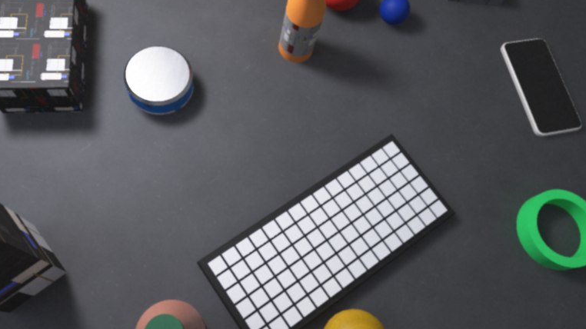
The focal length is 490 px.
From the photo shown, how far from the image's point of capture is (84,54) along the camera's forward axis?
64.2 cm

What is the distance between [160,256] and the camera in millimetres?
571

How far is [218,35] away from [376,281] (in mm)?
390

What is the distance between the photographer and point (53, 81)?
1.835 feet

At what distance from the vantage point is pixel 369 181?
0.624 meters

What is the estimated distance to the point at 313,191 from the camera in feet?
2.007

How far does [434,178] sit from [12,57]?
0.538m

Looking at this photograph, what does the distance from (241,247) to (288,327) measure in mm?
104

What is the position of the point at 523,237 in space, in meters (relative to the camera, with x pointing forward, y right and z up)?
(0.637, 0.293, -0.093)

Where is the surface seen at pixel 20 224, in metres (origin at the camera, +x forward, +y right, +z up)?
(0.491, -0.277, -0.061)

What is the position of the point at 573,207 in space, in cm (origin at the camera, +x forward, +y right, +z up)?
(65.5, 36.5, -5.6)

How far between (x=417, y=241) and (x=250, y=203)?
0.690 feet

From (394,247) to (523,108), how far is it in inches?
11.70

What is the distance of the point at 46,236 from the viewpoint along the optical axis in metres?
0.560

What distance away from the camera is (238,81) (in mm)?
665

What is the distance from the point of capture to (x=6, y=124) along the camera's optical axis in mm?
599

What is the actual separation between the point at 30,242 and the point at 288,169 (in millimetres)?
305

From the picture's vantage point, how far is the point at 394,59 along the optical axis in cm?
71.3
